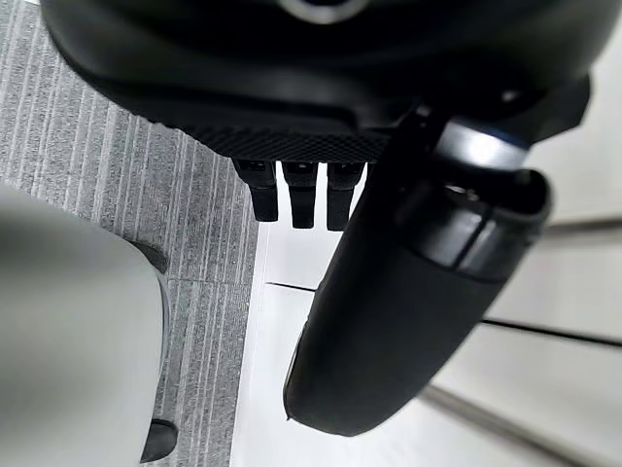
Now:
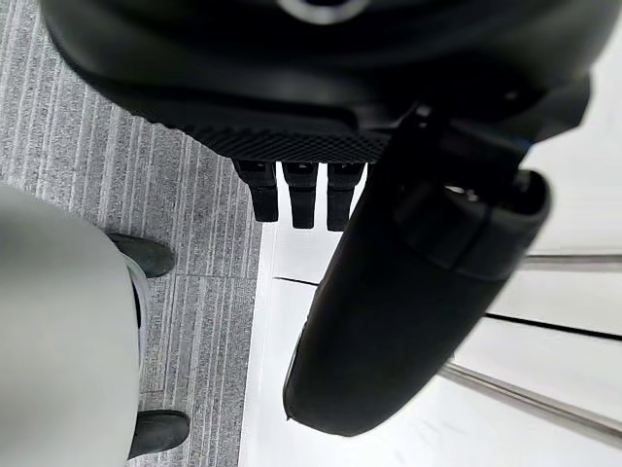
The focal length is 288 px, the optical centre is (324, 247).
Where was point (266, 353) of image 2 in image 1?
[256, 362]
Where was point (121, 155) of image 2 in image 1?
[116, 159]
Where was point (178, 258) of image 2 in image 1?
[170, 262]
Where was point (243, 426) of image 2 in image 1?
[233, 440]
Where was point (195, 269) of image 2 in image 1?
[188, 274]
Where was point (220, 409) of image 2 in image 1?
[210, 420]
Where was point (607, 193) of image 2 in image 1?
[593, 164]
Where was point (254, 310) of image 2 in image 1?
[248, 317]
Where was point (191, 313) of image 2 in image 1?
[183, 319]
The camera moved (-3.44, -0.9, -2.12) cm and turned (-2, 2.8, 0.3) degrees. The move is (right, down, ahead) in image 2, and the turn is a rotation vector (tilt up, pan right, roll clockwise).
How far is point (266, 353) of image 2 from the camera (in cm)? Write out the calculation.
Match in image 1: (256, 362)
Lens distortion: small
Without the rotation = (256, 362) rotated by (2, -2.8, -0.3) degrees = (243, 352)
Disparity in x = 243 - 266 = -23 px
Pixels from centre = 243 - 324 = -81 px
Depth = (focal length * move right - pixels from centre * move ahead) / disparity = (288 * (-3.44) - (-81) * (-2.12)) / (-23) = (-990.72 - 171.72) / (-23) = -1162.44 / (-23) = 50.5 cm
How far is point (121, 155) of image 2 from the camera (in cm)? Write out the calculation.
Match in image 1: (116, 159)
Lens distortion: small
Without the rotation = (116, 159) rotated by (2, -2.8, -0.3) degrees = (91, 145)
Disparity in x = 91 - 121 = -30 px
Pixels from centre = 91 - 324 = -233 px
Depth = (focal length * move right - pixels from centre * move ahead) / disparity = (288 * (-3.44) - (-233) * (-2.12)) / (-30) = (-990.72 - 493.96) / (-30) = -1484.68 / (-30) = 49.5 cm
